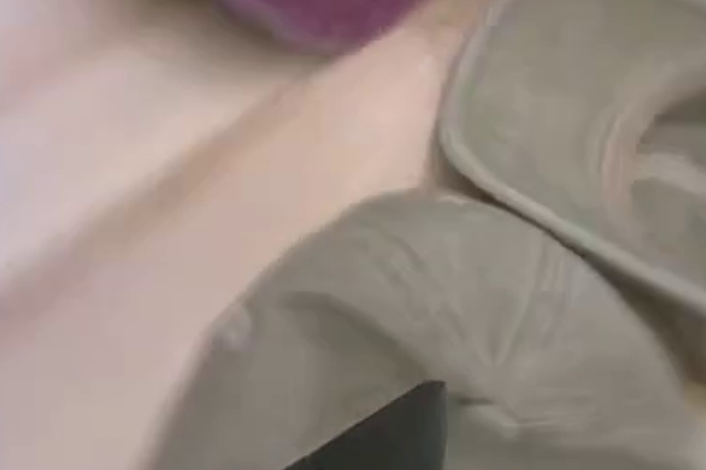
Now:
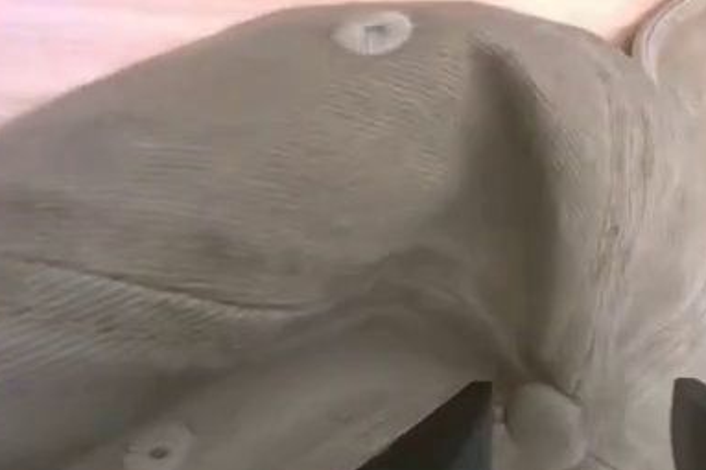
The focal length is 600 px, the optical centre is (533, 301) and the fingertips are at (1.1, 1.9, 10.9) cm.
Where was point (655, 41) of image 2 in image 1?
[452, 122]
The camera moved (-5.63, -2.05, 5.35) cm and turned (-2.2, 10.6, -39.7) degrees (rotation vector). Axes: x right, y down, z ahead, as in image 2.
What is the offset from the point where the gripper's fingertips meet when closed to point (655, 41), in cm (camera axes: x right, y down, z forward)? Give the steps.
In image 1: (452, 122)
Lens distortion: small
Without the rotation = (452, 122) rotated by (2.2, -10.6, 39.7) degrees = (491, 46)
Disparity in x = 491 − 655 = -164 px
Pixels from centre = 491 − 533 = -42 px
Depth = (focal length × move right − pixels from centre × move ahead) / disparity = (600 × (-5.63) − (-42) × 5.35) / (-164) = (-3378 − (-224.7)) / (-164) = -3153.3 / (-164) = 19.2 cm
Right of the camera = (x − centre x) × depth / focal length = (655 − 533) × 19.2 / 600 = 3.9 cm
Down from the camera = (y − centre y) × depth / focal length = (41 − 301) × 19.2 / 600 = -8.3 cm
From the fingertips = (right, down, depth) − fingertips = (3.9, -8.3, 19.2) − (1.1, 1.9, 10.9) = (2.8, -10.2, 8.3) cm
Would closing now pinch that exact spot? no
